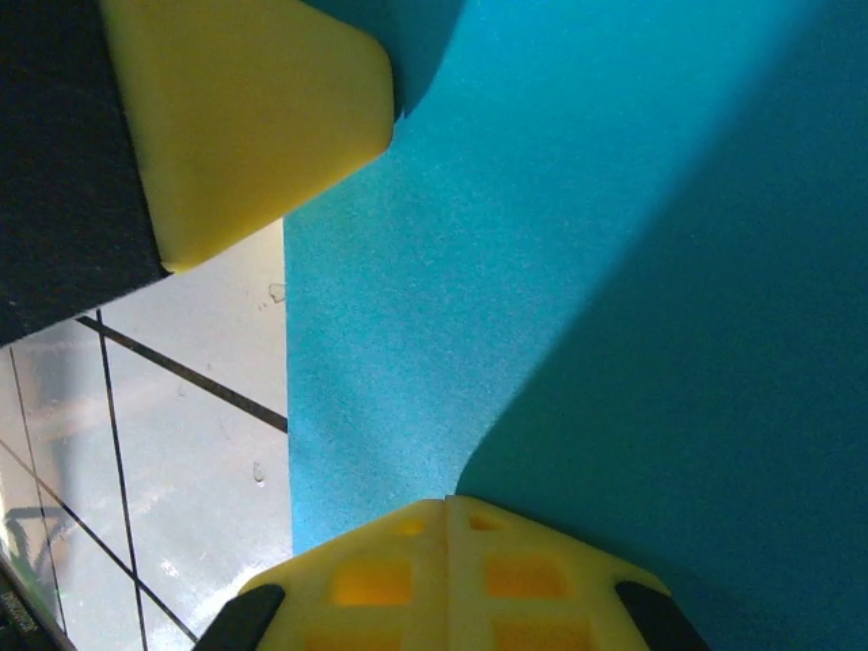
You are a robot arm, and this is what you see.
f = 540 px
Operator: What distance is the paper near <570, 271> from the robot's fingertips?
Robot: 2.0 in
